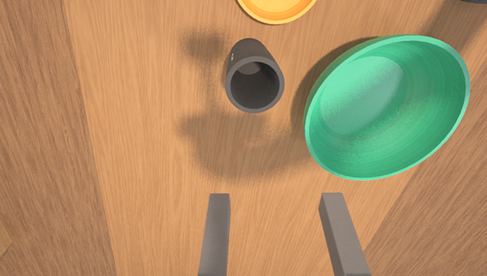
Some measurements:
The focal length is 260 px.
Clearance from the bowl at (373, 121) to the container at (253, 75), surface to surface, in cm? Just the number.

4.6

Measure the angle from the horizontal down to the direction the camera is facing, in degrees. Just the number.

58

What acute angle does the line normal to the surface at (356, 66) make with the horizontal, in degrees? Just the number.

90

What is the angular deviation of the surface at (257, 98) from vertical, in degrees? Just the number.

1

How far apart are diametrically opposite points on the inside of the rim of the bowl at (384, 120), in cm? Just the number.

18.2

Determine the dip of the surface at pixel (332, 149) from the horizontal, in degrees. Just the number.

55

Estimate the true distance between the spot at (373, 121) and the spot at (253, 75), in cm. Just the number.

19.3

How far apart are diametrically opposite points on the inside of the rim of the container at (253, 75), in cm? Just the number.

4.7

